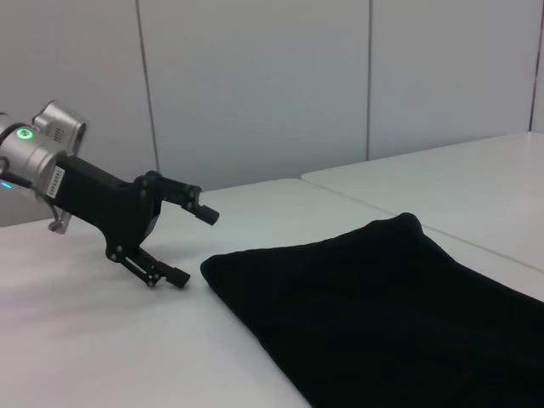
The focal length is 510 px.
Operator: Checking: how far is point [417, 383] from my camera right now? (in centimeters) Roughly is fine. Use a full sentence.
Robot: The distance between the camera and point [417, 383] comes out to 33 cm.
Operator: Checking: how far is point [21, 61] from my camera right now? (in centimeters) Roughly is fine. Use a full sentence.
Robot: The distance between the camera and point [21, 61] comes out to 76 cm.
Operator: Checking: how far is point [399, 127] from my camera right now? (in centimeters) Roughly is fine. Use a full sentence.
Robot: The distance between the camera and point [399, 127] comes out to 100 cm.
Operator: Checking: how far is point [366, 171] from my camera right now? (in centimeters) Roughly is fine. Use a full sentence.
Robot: The distance between the camera and point [366, 171] comes out to 89 cm.
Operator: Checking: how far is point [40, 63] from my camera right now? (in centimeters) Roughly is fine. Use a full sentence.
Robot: The distance between the camera and point [40, 63] comes out to 77 cm.
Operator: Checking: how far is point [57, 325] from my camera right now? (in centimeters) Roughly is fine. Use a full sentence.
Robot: The distance between the camera and point [57, 325] comes out to 44 cm.
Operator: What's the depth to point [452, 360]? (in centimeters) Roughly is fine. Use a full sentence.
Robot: From where the picture was taken, point [452, 360] is about 35 cm away.
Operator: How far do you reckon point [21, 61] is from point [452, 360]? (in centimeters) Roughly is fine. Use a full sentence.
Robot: Between point [21, 61] and point [452, 360], the distance is 71 cm.
